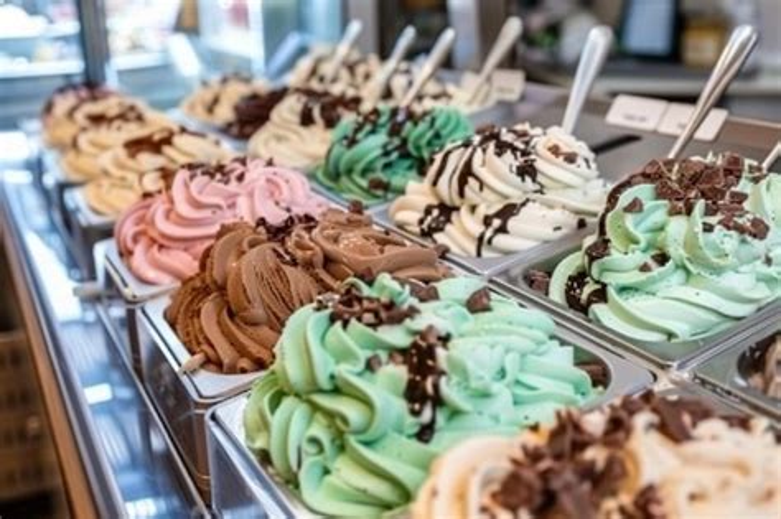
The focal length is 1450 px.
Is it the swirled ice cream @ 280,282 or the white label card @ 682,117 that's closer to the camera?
The swirled ice cream.
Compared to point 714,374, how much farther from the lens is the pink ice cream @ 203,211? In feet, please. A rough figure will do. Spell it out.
One foot.
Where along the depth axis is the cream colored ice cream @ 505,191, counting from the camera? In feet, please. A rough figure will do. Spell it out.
Five feet.
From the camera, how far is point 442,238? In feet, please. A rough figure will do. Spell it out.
Five feet.
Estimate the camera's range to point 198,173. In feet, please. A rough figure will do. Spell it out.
Five feet.
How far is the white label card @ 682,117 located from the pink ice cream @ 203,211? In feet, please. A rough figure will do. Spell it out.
Two feet.
